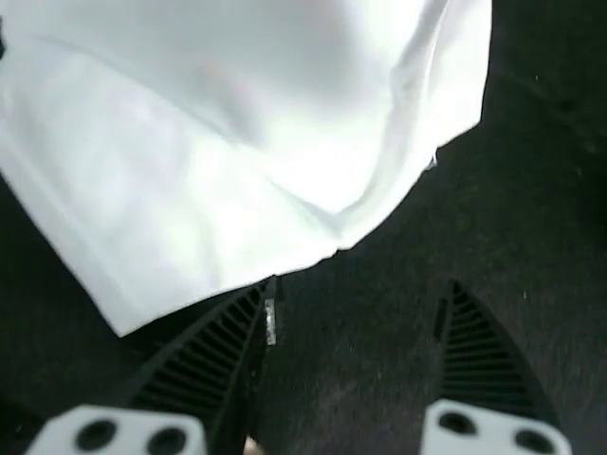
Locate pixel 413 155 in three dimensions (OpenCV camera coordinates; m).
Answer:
(0.046, -0.026, 0.173)

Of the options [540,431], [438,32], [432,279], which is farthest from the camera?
[432,279]

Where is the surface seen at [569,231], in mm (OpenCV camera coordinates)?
(116, 4, 185)

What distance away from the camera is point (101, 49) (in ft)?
0.545

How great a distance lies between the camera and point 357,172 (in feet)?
0.580

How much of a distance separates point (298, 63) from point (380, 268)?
0.306 feet

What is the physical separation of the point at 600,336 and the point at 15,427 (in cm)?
29.3

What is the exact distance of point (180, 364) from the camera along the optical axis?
9.3cm

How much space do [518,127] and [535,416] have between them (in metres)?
0.126

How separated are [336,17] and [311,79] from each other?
0.91 inches

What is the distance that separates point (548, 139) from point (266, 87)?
0.114 metres

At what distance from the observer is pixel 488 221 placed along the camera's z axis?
0.184 m

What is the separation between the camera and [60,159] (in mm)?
176

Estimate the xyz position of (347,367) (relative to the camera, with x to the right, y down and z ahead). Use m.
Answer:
(0.024, 0.070, 0.208)

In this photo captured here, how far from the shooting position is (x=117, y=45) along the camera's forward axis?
0.165m

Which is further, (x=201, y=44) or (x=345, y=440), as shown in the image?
(x=345, y=440)

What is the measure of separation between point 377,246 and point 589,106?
9.9cm

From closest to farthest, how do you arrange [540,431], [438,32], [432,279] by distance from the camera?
[540,431], [438,32], [432,279]

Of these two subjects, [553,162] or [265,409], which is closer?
[553,162]

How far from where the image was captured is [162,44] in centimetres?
16.4

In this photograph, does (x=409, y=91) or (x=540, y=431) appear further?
(x=409, y=91)

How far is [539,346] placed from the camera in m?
0.204

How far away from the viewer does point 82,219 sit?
0.183 m
